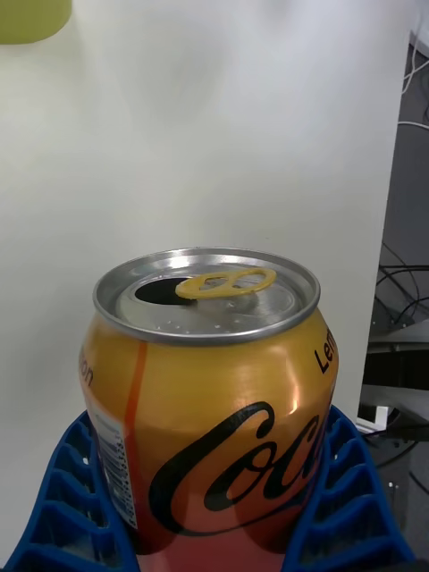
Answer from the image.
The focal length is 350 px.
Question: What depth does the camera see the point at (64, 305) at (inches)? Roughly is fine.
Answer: Looks like 12 inches.

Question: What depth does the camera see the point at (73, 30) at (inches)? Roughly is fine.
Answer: Looks like 16 inches.

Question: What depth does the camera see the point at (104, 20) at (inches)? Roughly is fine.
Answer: Looks like 17 inches.

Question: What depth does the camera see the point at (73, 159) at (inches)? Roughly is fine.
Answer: Looks like 14 inches.

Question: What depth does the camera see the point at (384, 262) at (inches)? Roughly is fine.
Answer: Looks like 57 inches.

